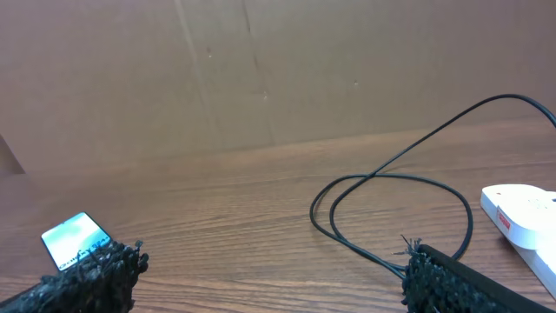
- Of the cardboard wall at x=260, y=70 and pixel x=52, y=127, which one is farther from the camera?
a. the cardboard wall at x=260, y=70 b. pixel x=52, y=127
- b
